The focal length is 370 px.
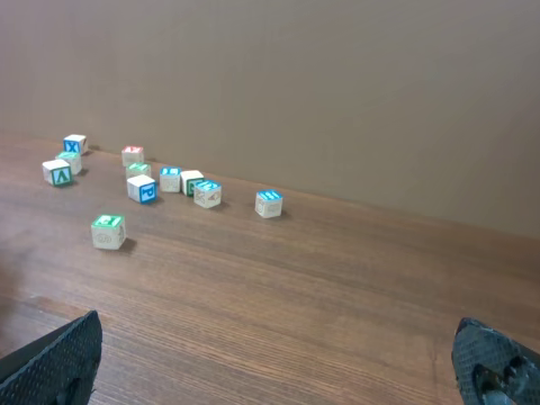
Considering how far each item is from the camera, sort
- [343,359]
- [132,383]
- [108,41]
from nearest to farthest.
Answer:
1. [132,383]
2. [343,359]
3. [108,41]

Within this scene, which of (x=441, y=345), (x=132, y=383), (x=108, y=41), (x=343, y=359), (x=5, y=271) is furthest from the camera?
(x=108, y=41)

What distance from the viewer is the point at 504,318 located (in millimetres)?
394

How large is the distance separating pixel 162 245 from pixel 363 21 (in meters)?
0.413

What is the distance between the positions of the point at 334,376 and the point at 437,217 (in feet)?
1.289

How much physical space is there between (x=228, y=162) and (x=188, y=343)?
15.73 inches

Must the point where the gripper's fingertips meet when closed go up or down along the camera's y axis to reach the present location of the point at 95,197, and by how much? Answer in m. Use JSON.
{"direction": "up", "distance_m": 0.042}

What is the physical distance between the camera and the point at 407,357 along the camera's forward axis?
1.090 ft

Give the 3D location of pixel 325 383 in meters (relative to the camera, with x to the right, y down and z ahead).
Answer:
(0.046, 0.150, 0.301)

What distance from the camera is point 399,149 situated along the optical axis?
57.4 cm

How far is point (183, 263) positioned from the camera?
0.429 meters

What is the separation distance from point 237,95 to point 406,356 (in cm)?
46.2

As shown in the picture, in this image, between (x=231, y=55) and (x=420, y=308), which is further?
(x=231, y=55)

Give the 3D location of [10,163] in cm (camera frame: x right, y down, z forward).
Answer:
(-44.8, -6.7, 63.6)

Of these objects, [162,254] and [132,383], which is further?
[162,254]

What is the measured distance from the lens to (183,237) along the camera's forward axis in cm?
47.6

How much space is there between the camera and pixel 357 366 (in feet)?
1.047

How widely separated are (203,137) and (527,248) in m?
0.558

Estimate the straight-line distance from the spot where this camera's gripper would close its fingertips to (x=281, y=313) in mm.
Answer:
286

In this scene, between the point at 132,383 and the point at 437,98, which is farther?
the point at 437,98

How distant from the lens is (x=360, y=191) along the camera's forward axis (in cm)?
62.3

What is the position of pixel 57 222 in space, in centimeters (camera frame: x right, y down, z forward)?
(-27.7, 2.6, 48.0)

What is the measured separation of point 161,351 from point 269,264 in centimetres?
16.7

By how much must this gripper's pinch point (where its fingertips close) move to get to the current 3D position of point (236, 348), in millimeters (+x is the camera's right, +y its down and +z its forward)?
(-31, 95, 230)

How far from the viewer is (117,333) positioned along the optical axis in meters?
0.327

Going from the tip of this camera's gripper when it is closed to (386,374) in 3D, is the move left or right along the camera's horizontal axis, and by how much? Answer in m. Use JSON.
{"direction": "right", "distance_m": 0.099}

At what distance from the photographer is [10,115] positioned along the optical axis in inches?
30.13
